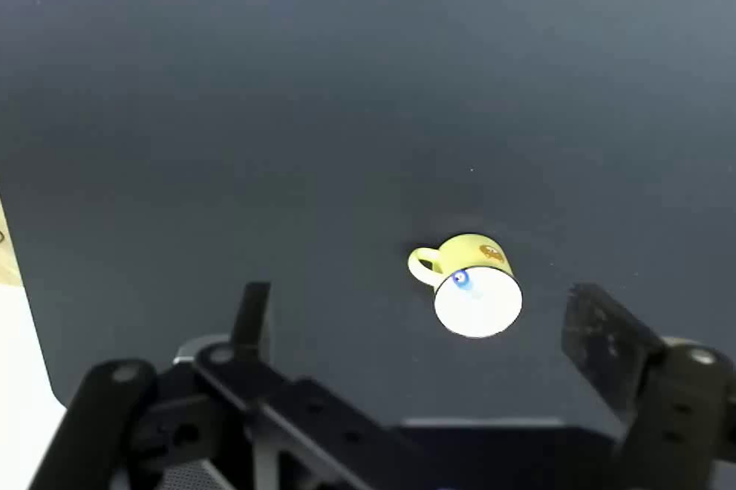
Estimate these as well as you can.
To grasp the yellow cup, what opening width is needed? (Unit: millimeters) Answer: The yellow cup: about 91 millimeters.
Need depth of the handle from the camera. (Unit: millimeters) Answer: 643 millimeters.
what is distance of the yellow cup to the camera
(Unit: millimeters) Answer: Roughly 577 millimeters.
